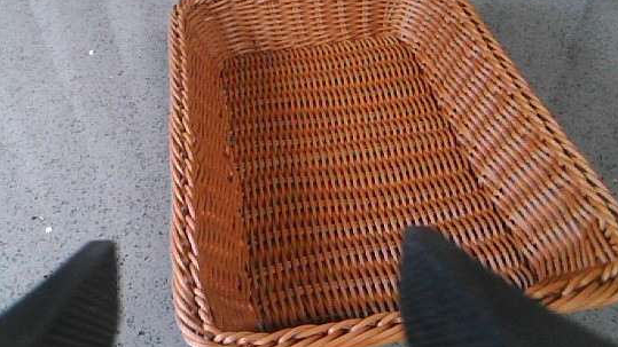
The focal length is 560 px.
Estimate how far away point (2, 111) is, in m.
0.499
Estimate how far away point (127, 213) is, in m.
0.407
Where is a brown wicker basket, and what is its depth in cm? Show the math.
Position in the image: (210, 174)
Opposite edges: (173, 183), (561, 131)
Apparent span = √((561 − 173)² + (183 − 131)²) = 391 px
True span ≈ 23.8 cm
Depth = focal length × true span ÷ apparent span = 560 × 23.8 ÷ 391 = 34.1 cm
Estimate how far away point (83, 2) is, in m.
0.623
